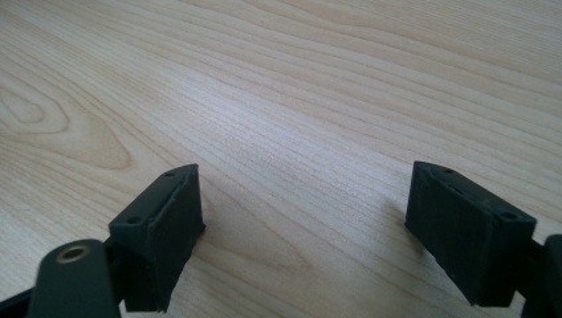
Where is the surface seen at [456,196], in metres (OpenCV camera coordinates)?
(0.042, 0.009, 0.069)

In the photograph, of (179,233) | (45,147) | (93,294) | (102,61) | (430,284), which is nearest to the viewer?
(93,294)

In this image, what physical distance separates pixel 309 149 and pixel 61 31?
154mm

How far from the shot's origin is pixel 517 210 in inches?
2.39

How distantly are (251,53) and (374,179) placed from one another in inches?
3.50

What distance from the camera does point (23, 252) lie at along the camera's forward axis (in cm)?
10.1

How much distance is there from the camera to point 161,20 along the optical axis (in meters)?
0.163

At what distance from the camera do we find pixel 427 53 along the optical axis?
0.487ft

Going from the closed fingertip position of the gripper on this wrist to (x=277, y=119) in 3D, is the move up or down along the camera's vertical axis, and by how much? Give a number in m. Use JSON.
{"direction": "up", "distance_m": 0.024}

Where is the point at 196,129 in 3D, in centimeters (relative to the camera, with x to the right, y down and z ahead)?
(-3.7, -1.3, 12.6)

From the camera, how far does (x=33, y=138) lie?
0.409 ft

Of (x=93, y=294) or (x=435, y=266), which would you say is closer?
(x=93, y=294)

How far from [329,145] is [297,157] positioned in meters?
0.015

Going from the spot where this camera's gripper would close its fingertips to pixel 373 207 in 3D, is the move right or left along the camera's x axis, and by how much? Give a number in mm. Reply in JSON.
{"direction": "right", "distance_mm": 26}

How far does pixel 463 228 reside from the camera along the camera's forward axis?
0.067 metres

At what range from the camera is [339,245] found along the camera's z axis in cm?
10.2

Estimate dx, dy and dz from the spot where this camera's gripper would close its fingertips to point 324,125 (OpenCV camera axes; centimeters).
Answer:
(1.0, -2.1, 1.5)

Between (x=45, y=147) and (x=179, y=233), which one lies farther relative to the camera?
(x=45, y=147)

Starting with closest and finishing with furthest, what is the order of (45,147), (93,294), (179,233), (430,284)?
(93,294)
(179,233)
(430,284)
(45,147)

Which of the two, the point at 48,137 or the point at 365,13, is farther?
the point at 365,13

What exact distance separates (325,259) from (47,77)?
6.20 inches

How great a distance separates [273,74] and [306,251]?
0.279 feet

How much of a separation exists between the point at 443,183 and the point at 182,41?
142 mm

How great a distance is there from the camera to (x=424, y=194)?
8.1 cm

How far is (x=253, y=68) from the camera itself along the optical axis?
0.473ft

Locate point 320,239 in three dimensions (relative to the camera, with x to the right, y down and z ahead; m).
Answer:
(0.014, 0.029, 0.103)

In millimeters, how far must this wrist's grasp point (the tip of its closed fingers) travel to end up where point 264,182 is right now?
15
